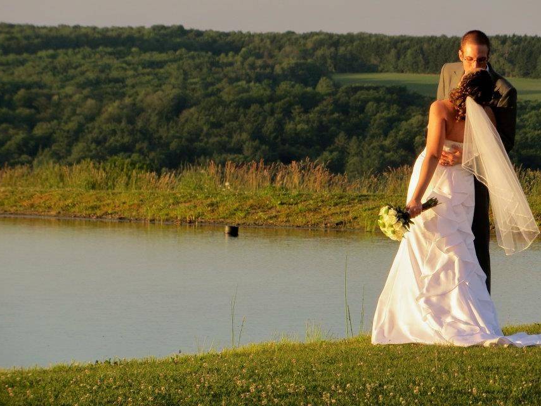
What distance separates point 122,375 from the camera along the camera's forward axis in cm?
1129

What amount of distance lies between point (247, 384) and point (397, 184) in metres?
29.2

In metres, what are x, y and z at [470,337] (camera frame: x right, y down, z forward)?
(1.34, 0.90, 12.14)

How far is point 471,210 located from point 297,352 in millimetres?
1669

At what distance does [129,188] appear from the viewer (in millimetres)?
41139

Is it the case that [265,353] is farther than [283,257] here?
No

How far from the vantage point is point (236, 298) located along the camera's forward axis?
1950cm

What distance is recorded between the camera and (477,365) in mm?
10971

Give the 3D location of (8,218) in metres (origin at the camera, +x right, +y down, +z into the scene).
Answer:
(-5.26, 0.31, 36.43)

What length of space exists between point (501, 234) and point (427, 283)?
54.5 inches

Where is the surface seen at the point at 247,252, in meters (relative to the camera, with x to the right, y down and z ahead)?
(-0.34, 0.73, 26.70)

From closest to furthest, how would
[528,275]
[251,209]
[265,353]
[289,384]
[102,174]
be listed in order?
[289,384]
[265,353]
[528,275]
[251,209]
[102,174]

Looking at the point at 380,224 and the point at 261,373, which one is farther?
the point at 380,224

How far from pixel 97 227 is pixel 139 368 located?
21.7 m

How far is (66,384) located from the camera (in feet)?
35.8

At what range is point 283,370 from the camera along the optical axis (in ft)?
36.8

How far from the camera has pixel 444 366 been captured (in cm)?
1099

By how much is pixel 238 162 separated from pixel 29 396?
69.6 metres

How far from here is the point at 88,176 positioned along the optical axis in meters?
42.3

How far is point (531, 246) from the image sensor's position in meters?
28.4

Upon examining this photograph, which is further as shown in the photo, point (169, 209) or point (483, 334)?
point (169, 209)

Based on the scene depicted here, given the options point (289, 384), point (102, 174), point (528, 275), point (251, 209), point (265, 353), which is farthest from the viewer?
point (102, 174)

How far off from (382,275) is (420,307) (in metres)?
9.80
